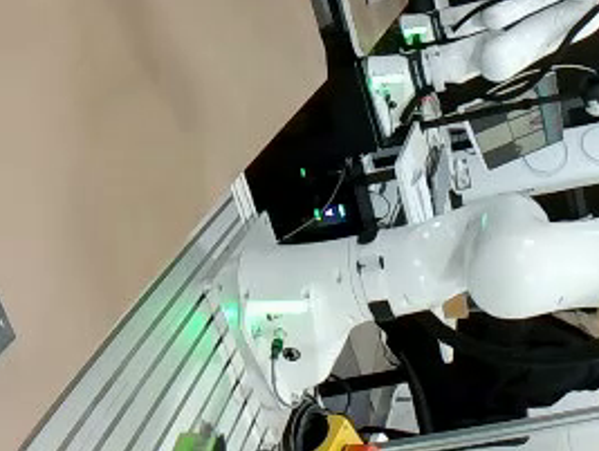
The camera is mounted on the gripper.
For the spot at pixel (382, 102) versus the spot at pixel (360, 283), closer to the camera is the spot at pixel (360, 283).
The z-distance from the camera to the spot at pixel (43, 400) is 15.8 in.
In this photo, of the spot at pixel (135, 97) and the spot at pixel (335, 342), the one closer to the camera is the spot at pixel (135, 97).
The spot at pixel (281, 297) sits 38.9 in from the camera.
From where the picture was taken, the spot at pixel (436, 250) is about 38.4 in away.
